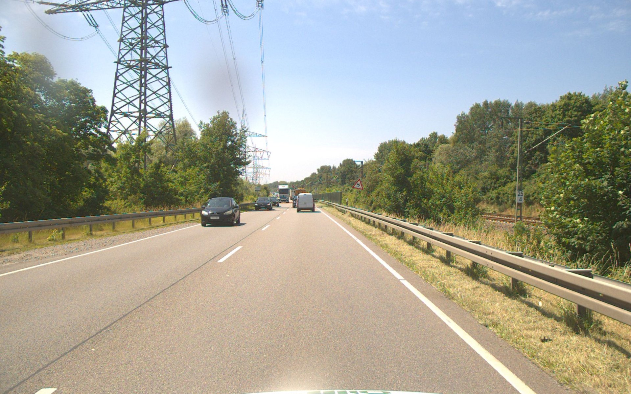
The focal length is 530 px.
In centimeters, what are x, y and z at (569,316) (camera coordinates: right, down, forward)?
(288, 136, 614)

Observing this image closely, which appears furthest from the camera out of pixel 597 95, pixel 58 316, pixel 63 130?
pixel 597 95

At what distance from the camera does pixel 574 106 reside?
234 ft

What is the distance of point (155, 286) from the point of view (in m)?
8.80

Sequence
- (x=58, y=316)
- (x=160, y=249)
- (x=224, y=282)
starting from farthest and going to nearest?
(x=160, y=249) → (x=224, y=282) → (x=58, y=316)

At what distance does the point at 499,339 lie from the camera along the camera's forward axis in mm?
5556

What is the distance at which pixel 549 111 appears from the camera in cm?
7764

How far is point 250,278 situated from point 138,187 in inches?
1657

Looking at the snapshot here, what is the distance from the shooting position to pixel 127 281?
9434 mm

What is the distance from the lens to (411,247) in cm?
1479

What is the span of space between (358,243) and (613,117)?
7.84 m

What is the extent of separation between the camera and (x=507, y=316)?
6.55 m

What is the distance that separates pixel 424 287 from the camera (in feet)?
28.8

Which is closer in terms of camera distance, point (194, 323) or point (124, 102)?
point (194, 323)

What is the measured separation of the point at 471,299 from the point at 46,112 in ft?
88.8

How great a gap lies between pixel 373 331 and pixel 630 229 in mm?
8567

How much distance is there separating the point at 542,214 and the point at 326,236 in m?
8.57

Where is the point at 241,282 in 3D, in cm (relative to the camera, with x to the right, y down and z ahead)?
(-139, 149, 933)

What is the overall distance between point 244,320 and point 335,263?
17.4 ft

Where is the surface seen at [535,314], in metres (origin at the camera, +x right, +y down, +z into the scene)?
(2.65, 1.42, 6.54)

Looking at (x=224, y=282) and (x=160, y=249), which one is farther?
(x=160, y=249)

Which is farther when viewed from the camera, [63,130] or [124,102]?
[124,102]

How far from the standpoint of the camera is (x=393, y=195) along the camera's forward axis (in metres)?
38.5
